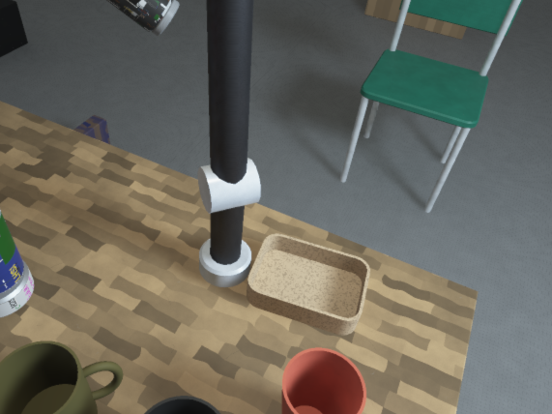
**How much distance separates the camera from the cup at [319, 399]?**
~53.8 centimeters

**What depth does the camera see the mug at [42, 393] at?**
~52.4 centimeters

**Say which is more distant from the camera: pixel [89, 370] or pixel [132, 277].**
pixel [132, 277]

**Let me know the depth of pixel [341, 92].**
~267.1 centimeters

